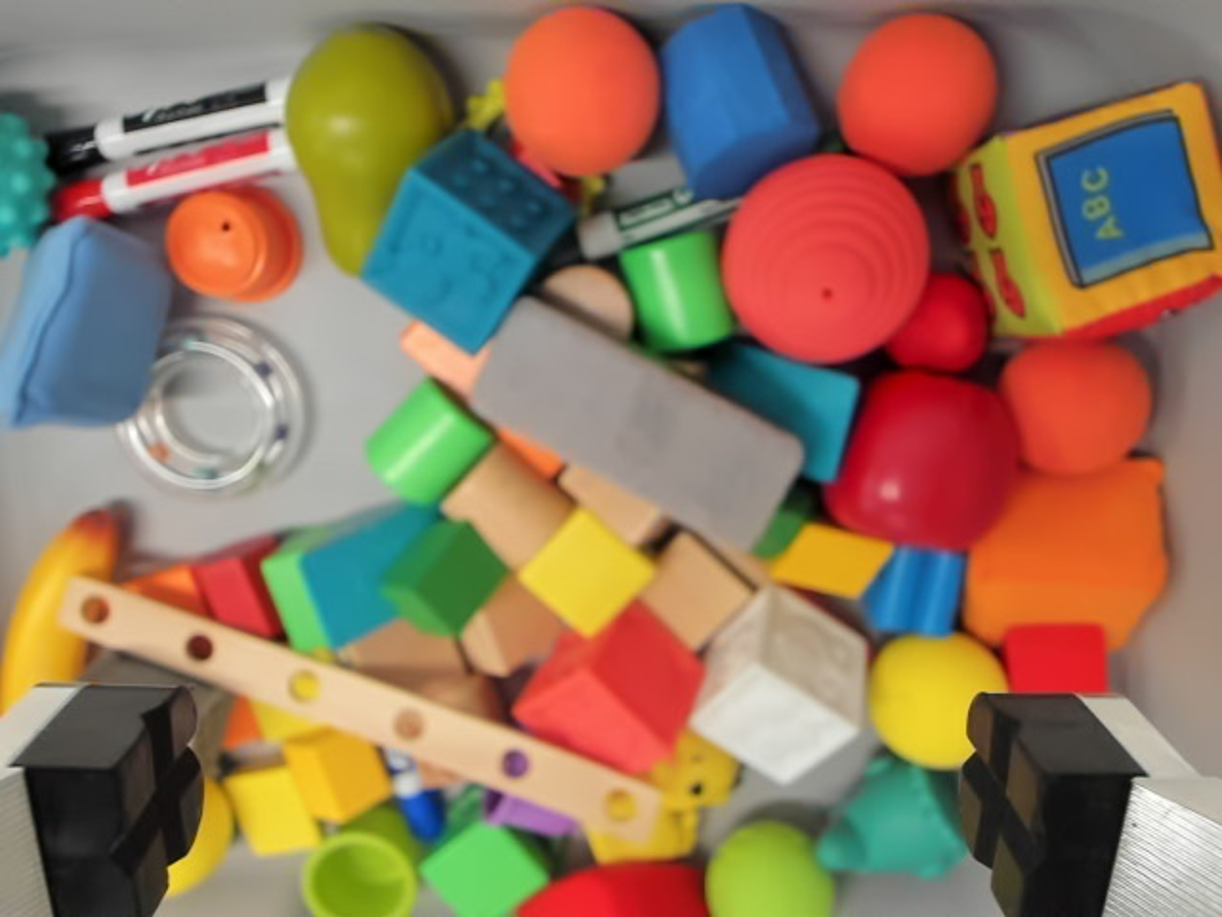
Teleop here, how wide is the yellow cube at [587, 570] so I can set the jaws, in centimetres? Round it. 4 centimetres
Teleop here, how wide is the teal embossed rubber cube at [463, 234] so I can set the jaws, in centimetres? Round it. 6 centimetres
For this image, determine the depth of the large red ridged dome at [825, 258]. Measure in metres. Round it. 0.36 metres
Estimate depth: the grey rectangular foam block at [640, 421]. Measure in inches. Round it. 15 inches
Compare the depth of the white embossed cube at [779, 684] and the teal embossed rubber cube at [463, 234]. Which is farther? The white embossed cube
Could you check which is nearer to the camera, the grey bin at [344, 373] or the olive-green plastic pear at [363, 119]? The olive-green plastic pear
